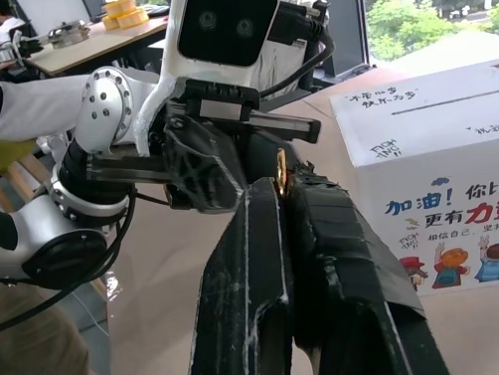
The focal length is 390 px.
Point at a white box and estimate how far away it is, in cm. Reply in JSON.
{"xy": [456, 150], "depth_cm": 27.0}
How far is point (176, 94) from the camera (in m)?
0.18
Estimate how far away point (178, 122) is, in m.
0.17
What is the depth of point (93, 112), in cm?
27.9
